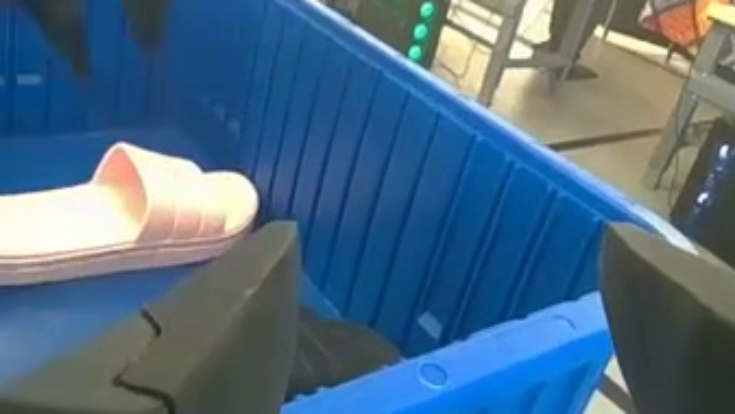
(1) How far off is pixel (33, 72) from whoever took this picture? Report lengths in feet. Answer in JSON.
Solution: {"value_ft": 2.1}
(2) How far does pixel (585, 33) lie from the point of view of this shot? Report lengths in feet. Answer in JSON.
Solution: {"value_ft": 12.9}
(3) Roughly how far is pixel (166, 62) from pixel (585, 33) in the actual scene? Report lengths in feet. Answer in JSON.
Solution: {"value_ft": 11.9}
